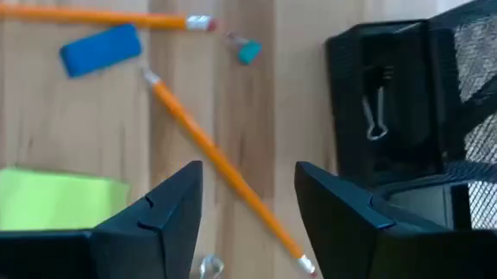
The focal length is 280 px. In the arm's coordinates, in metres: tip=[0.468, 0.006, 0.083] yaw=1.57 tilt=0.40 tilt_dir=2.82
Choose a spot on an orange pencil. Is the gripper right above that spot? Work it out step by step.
Orange pencil: pixel (221, 171)
Where the gripper would land: (225, 153)
Error right in the picture: about -0.002 m
Error up in the picture: about -0.012 m
Picture right, in the arm's axes = (cos(yaw), sin(yaw)) = (cos(1.57), sin(1.57)) = (0.001, 1.000)
Picture up, in the arm's axes = (-sin(yaw), cos(yaw)) = (-1.000, 0.001)
Move = error right * picture right + error up * picture up = -0.002 * (0.001, 1.000) + (-0.012) * (-1.000, 0.001) = (0.012, -0.002) m
Goal = tip + move = (0.468, 0.006) + (0.012, -0.002) = (0.480, 0.004) m
Distance to move = sqrt(0.012^2 + (-0.002)^2) = 0.012 m
Lined up (within 0.02 m)? 0.012 < 0.02, so yes
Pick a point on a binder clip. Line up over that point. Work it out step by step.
Binder clip: pixel (374, 106)
Where the gripper would land: (225, 153)
Error right in the picture: about 0.106 m
Error up in the picture: about 0.033 m
Picture right, in the arm's axes = (cos(yaw), sin(yaw)) = (cos(1.57), sin(1.57)) = (0.001, 1.000)
Picture up, in the arm's axes = (-sin(yaw), cos(yaw)) = (-1.000, 0.001)
Move = error right * picture right + error up * picture up = 0.106 * (0.001, 1.000) + 0.033 * (-1.000, 0.001) = (-0.033, 0.106) m
Goal = tip + move = (0.468, 0.006) + (-0.033, 0.106) = (0.435, 0.112) m
Distance to move = sqrt((-0.033)^2 + 0.106^2) = 0.111 m
Already lined up (within 0.02 m)? 0.111 >= 0.02, so no
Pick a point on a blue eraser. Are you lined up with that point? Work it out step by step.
Blue eraser: pixel (100, 50)
Where the gripper would land: (225, 153)
Error right in the picture: about -0.079 m
Error up in the picture: about 0.066 m
Picture right, in the arm's axes = (cos(yaw), sin(yaw)) = (cos(1.57), sin(1.57)) = (0.001, 1.000)
Picture up, in the arm's axes = (-sin(yaw), cos(yaw)) = (-1.000, 0.001)
Move = error right * picture right + error up * picture up = -0.079 * (0.001, 1.000) + 0.066 * (-1.000, 0.001) = (-0.066, -0.079) m
Goal = tip + move = (0.468, 0.006) + (-0.066, -0.079) = (0.402, -0.073) m
Distance to move = sqrt((-0.066)^2 + (-0.079)^2) = 0.103 m
Lined up (within 0.02 m)? 0.103 >= 0.02, so no
